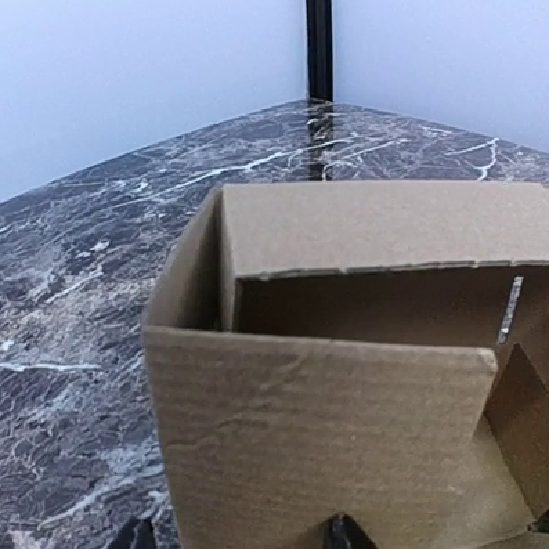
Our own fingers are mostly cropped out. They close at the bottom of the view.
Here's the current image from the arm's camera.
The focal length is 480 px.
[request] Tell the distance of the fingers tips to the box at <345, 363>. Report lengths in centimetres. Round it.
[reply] 5
